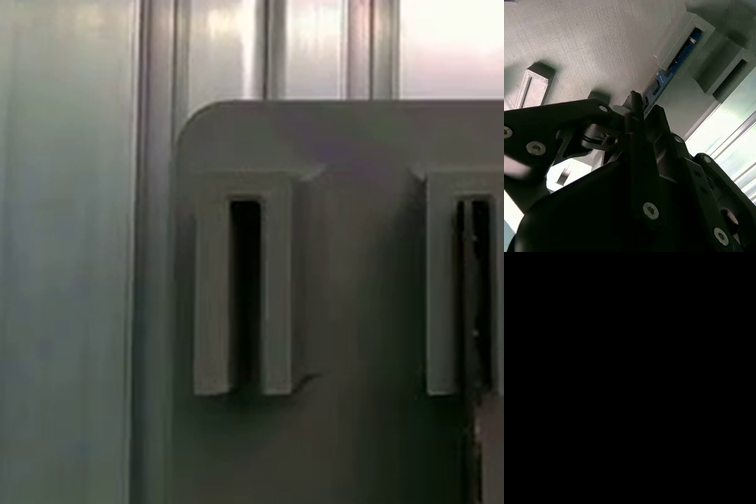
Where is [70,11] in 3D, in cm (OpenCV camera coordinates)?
(-3.4, -4.6, 18.9)

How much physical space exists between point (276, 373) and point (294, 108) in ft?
0.166

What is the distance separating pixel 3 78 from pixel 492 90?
9.2cm

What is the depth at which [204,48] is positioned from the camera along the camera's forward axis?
0.186m

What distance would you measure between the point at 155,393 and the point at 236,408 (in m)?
0.016

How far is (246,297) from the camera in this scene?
0.160 m

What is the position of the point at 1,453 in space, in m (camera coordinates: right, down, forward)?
(-0.045, 0.037, 0.191)

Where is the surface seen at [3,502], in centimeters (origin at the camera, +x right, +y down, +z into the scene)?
(-4.5, 4.6, 19.2)

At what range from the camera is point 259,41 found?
0.185m

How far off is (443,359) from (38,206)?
0.270 feet

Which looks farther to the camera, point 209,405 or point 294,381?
point 209,405

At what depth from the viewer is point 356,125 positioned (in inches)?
6.97

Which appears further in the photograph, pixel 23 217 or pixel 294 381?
pixel 23 217

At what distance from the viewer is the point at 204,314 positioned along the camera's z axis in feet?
0.515

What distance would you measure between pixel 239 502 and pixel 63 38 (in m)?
0.092

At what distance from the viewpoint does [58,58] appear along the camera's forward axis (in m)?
0.189

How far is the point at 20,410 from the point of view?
19.1 centimetres

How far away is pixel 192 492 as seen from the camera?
0.599ft

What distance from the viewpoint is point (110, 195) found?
0.188 meters
